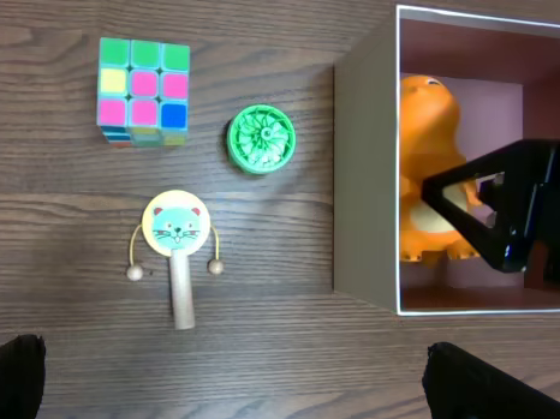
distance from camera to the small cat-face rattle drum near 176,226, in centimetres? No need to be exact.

29

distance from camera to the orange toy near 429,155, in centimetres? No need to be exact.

28

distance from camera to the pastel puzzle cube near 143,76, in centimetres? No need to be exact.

25

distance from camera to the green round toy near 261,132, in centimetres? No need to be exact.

29

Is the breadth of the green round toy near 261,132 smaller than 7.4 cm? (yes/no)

yes

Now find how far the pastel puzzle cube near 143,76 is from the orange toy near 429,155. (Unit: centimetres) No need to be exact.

20

